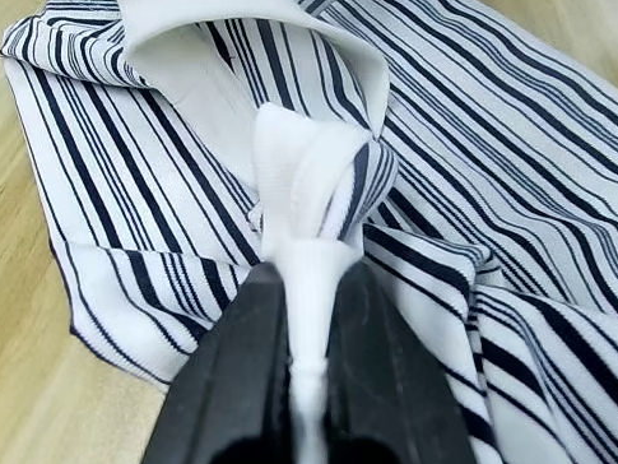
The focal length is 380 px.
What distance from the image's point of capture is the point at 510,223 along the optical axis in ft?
0.403

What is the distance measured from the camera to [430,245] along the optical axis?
0.317ft

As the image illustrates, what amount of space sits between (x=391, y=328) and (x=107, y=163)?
5.30 inches

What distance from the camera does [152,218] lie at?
0.135m

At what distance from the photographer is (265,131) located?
3.44 inches

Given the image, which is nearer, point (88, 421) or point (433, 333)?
point (433, 333)

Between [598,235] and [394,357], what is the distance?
96mm

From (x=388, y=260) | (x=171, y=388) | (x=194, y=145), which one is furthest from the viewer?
(x=194, y=145)

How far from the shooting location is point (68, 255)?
131mm

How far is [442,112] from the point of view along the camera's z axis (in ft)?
0.510

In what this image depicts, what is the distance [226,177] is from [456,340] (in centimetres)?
9.8

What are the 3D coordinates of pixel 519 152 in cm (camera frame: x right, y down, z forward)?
(7.7, -2.9, 14.0)

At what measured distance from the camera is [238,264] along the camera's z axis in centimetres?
11.9

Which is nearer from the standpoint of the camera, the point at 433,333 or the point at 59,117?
the point at 433,333

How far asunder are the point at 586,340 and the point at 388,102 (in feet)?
0.369

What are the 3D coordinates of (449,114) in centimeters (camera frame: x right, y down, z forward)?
(5.6, -4.7, 15.5)

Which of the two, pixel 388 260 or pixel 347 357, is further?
pixel 388 260

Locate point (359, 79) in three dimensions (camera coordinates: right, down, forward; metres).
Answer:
(0.018, -0.053, 0.136)

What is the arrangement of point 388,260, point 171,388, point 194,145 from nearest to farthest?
point 171,388 < point 388,260 < point 194,145

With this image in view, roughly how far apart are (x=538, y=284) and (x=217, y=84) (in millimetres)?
119

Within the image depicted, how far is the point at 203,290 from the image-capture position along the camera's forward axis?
114 mm

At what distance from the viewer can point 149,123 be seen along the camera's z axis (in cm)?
16.3

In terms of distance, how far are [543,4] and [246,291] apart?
0.217 m
